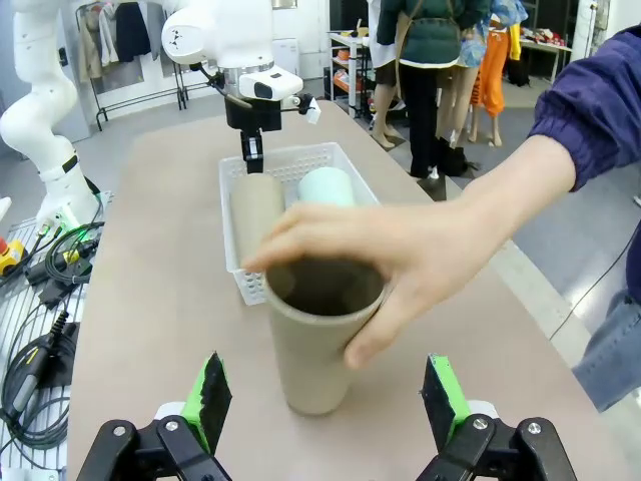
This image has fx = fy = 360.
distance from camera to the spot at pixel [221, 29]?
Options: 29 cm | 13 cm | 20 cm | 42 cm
42 cm

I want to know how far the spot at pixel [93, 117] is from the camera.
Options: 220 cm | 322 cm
322 cm

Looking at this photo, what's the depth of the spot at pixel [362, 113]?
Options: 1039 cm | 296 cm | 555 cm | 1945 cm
296 cm

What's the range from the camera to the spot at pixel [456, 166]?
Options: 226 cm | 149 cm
226 cm

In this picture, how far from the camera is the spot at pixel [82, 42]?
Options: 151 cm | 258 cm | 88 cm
258 cm

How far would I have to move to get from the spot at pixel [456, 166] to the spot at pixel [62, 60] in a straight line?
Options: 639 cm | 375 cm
375 cm

